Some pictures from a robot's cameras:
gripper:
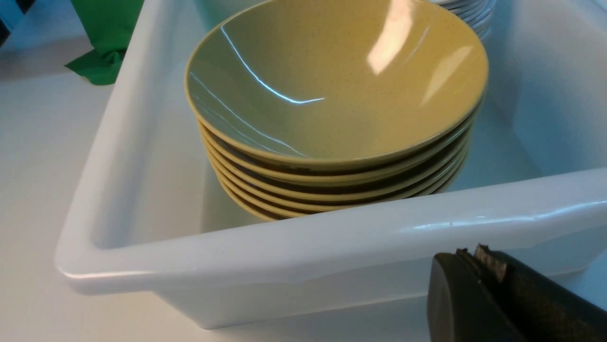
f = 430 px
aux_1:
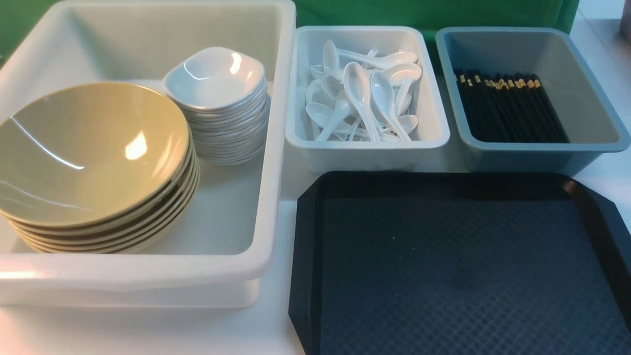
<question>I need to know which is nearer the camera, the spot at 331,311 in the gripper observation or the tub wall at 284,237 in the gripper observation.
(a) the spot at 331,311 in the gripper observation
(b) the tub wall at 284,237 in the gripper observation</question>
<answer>b</answer>
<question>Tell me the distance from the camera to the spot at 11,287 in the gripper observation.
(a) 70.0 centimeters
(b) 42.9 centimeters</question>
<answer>b</answer>
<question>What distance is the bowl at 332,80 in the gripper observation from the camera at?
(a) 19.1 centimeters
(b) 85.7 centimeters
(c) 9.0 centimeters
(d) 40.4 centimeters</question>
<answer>d</answer>
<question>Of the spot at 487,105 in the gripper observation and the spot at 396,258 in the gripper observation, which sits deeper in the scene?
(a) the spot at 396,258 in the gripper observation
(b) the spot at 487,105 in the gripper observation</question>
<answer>b</answer>
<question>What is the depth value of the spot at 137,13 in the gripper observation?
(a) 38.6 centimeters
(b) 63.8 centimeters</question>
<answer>b</answer>
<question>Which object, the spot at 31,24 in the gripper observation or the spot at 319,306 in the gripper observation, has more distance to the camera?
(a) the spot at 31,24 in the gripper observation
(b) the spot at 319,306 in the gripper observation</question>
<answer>a</answer>
